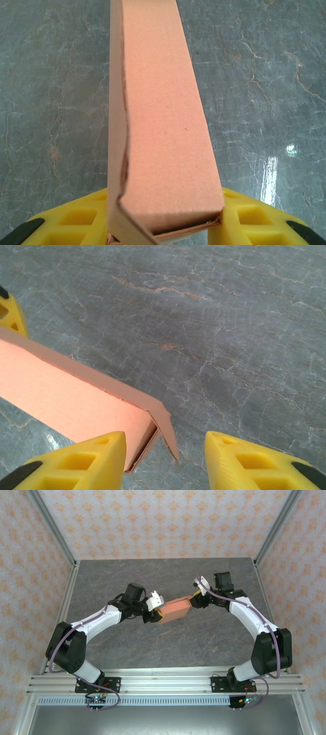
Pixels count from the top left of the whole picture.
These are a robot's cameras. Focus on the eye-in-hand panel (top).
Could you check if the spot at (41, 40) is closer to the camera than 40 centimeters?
Yes.

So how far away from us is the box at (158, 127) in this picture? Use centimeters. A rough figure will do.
From the lens, the box at (158, 127) is about 8 centimeters away.

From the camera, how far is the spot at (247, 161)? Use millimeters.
The range from the camera to the spot at (247, 161) is 233 millimeters.

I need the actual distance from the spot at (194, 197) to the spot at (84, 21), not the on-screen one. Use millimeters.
The direct distance between the spot at (194, 197) and the spot at (84, 21) works out to 353 millimeters.

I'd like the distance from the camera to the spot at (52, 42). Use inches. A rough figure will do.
The camera sees the spot at (52, 42) at a depth of 12 inches.

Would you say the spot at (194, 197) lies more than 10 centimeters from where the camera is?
No.

